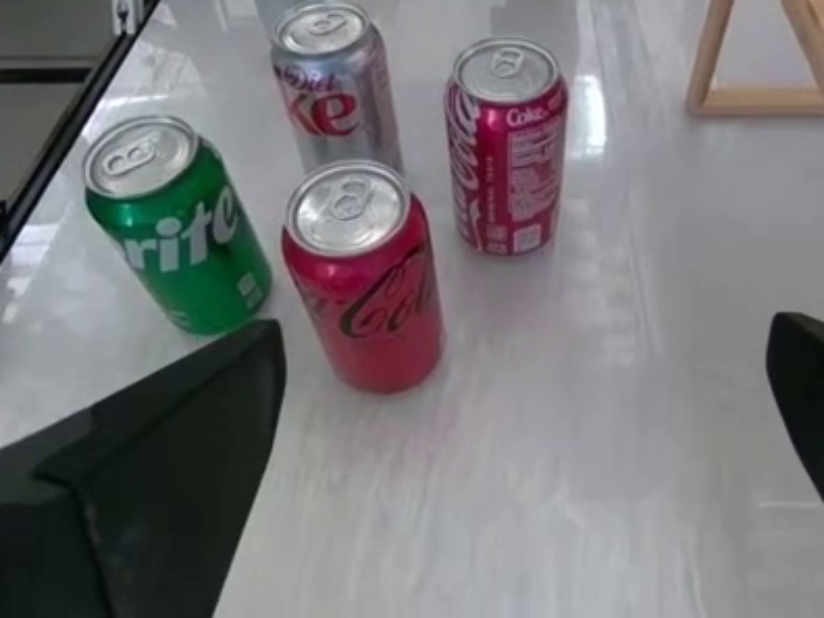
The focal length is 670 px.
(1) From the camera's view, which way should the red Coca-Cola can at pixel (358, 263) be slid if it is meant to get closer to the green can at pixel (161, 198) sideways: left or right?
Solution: left
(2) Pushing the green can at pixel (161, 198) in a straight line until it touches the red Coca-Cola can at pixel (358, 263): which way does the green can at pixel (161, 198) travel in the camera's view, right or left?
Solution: right
